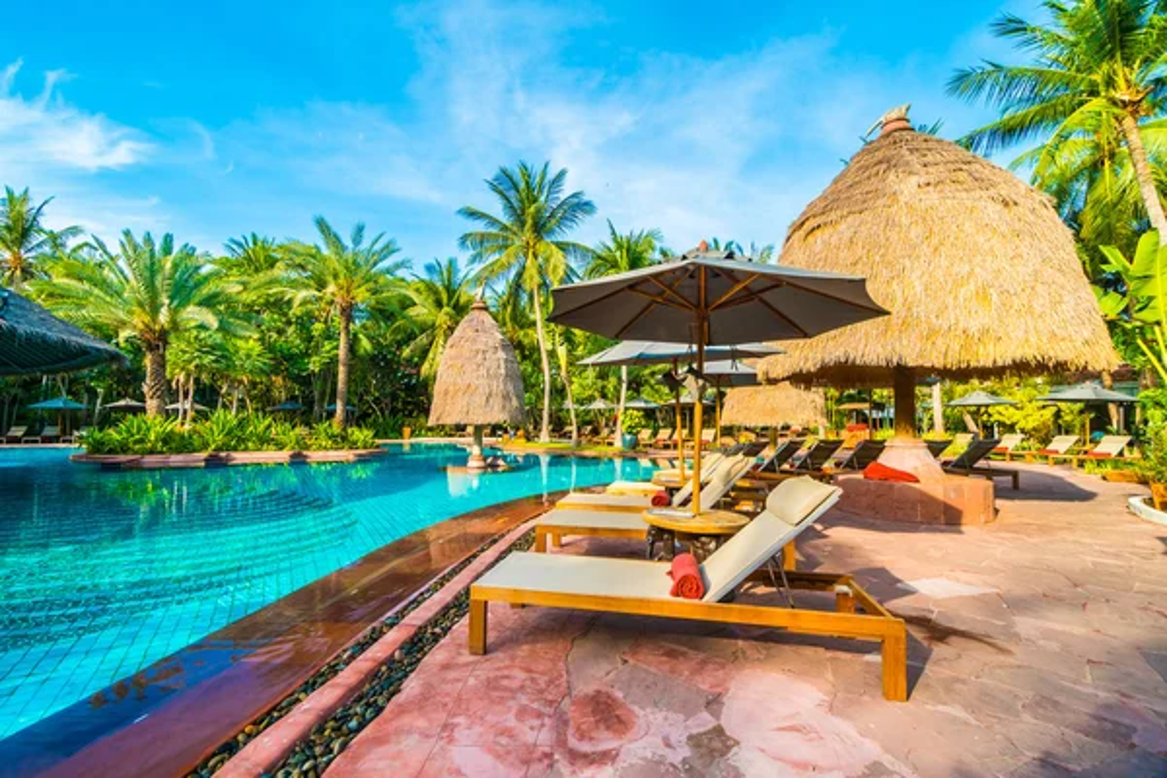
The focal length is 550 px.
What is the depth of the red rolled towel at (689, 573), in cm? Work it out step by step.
Edge pixels: (687, 552), (687, 599)
Physical span ≈ 21.4 cm
Apparent span = 599 − 552 = 47 px
Depth = focal length × physical span / apparent span = 550 × 21.4 / 47 = 250.4 cm
